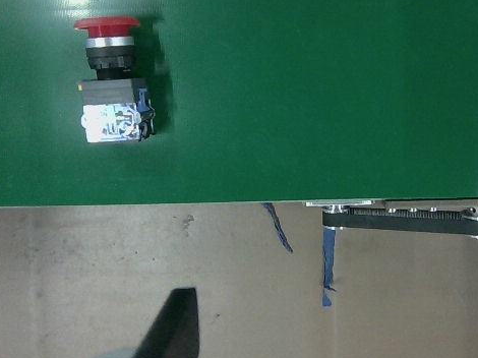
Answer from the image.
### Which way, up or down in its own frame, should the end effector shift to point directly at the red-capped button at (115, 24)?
Up.

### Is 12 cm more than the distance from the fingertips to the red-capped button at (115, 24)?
No.

